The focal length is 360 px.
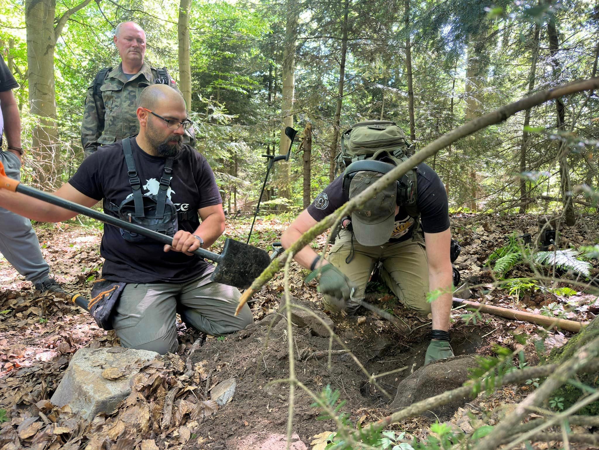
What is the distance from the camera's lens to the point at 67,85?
16047mm

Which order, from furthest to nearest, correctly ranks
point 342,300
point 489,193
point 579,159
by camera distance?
point 489,193
point 579,159
point 342,300

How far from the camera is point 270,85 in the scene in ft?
64.4

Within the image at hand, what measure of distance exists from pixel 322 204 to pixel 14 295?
3.94m

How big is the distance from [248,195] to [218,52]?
6.52 m

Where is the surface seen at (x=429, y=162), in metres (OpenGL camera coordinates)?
(2.62, 1.25, -7.34)

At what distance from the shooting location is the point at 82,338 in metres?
3.63

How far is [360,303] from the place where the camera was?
2213 mm

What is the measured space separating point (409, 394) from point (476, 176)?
23.4 feet

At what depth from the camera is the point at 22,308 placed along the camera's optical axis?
13.6ft

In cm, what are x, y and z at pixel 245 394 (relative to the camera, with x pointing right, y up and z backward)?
(-37, -118, -253)

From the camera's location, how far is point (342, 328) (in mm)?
3533

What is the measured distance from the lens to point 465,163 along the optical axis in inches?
290

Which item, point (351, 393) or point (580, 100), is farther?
point (580, 100)

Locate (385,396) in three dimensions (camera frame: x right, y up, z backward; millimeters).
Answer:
(644, -1287, -2734)

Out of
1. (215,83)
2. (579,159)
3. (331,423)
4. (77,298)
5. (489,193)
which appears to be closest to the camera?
(331,423)

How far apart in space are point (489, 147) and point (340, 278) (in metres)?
5.82

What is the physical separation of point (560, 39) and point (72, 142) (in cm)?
1077

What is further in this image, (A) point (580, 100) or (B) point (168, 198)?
(A) point (580, 100)

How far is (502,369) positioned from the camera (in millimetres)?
1293

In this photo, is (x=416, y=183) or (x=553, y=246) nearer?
(x=416, y=183)

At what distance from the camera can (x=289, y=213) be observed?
9031 millimetres

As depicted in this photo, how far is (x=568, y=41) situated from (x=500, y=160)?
7.75ft
